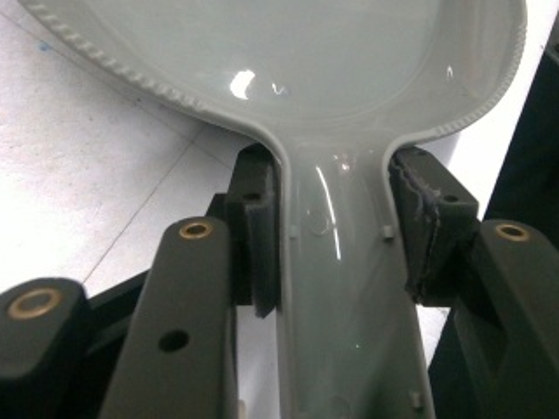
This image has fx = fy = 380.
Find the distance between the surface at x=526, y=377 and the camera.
about 52 mm
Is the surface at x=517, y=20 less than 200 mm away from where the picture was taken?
yes
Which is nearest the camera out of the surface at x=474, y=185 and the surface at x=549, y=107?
the surface at x=474, y=185
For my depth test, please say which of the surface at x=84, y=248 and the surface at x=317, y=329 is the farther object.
the surface at x=84, y=248
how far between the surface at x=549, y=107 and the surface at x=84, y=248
about 333 mm
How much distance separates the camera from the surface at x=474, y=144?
about 152 mm
